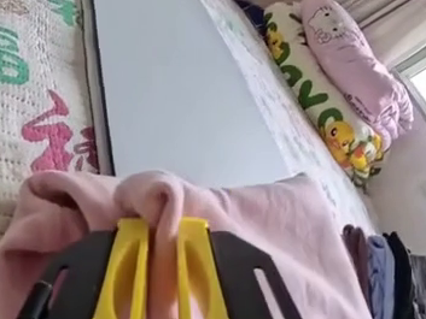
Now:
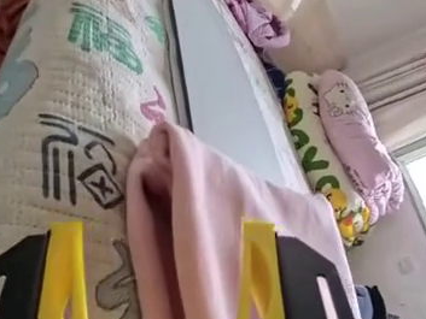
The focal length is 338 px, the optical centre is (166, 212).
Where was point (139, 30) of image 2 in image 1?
[34, 21]
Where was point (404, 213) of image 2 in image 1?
[418, 132]
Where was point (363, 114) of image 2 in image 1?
[355, 35]
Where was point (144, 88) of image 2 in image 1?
[30, 101]
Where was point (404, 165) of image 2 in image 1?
[409, 80]
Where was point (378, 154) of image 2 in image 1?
[378, 76]
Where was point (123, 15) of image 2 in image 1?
[11, 10]
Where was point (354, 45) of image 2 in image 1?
out of view
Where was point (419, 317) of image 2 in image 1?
out of view
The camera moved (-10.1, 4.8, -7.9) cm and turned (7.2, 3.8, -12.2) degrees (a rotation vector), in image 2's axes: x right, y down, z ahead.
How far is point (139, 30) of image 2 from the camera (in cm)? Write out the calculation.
Match in image 1: (34, 21)
Lens distortion: too large to triangulate
Estimated depth ≈ 47.0 cm
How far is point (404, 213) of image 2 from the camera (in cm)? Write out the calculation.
Match in image 1: (418, 132)
Lens distortion: too large to triangulate
Estimated depth ≈ 199.7 cm
